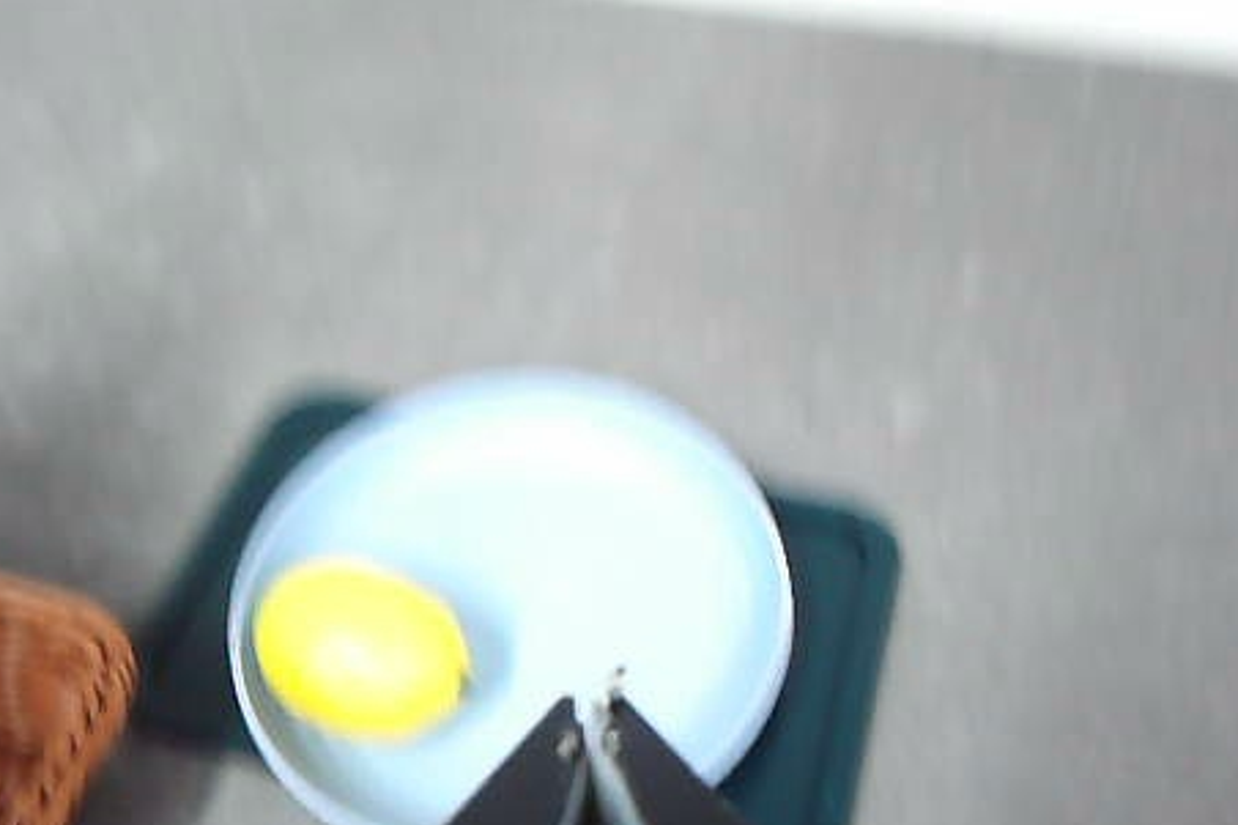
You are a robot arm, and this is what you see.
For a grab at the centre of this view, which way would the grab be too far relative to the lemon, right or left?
Right.

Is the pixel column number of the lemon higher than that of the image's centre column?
No.

